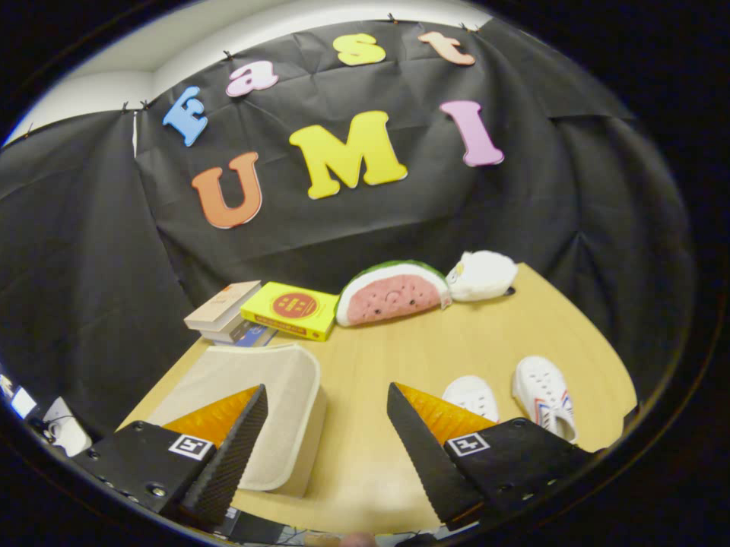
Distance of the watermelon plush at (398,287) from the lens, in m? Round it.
That's 0.60 metres.
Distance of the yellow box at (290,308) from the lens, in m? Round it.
That's 0.68 metres.
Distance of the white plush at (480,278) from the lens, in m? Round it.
That's 0.54 metres.
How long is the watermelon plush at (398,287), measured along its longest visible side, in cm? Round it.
28 centimetres, roughly.
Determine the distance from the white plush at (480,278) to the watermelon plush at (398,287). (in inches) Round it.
The distance is about 8 inches.
